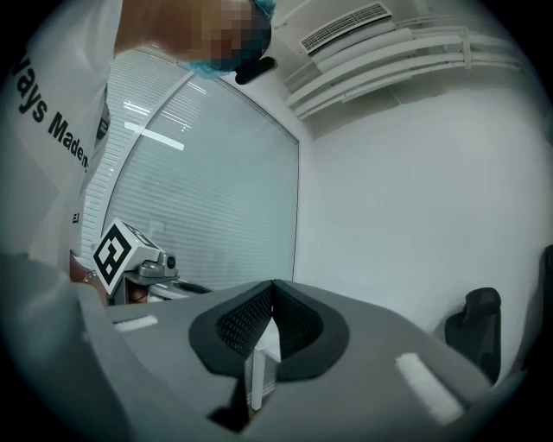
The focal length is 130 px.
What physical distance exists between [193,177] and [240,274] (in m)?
0.57

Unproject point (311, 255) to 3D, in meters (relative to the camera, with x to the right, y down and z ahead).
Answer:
(0.313, 0.327, 1.151)

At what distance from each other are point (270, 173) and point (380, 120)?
4.259 ft

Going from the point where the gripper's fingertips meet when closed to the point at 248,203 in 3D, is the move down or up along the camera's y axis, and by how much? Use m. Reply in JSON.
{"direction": "up", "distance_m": 0.152}

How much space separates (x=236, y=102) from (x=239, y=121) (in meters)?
0.19

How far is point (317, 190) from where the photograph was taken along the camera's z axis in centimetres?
131.6

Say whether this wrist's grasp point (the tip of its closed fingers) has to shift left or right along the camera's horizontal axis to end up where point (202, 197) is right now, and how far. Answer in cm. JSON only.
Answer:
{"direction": "left", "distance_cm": 36.2}

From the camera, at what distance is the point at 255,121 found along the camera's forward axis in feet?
2.81

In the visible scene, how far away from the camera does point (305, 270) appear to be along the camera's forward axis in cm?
107.5

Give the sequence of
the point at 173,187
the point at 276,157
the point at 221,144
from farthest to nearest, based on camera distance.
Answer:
the point at 276,157 → the point at 221,144 → the point at 173,187

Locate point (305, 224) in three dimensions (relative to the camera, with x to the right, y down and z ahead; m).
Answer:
(0.249, 0.040, 1.137)

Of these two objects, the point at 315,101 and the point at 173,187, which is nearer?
the point at 173,187

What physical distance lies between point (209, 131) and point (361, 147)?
131.1cm

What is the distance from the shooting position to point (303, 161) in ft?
4.05

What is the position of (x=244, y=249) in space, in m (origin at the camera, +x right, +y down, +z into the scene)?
(-0.191, 0.176, 0.728)

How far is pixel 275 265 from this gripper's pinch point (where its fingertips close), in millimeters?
822

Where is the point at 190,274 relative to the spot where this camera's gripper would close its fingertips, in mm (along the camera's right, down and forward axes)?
(-391, 198, 404)

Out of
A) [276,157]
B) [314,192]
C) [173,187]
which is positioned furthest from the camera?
[314,192]

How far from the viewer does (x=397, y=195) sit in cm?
78.9

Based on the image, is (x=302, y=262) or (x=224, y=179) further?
(x=302, y=262)

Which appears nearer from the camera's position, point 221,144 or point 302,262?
point 221,144

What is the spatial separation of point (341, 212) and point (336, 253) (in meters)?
0.36

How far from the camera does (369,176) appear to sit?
0.97m

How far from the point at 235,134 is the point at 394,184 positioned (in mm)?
1238

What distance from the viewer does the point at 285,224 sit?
991 millimetres

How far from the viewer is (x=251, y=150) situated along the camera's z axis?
817mm

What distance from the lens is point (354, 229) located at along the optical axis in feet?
3.23
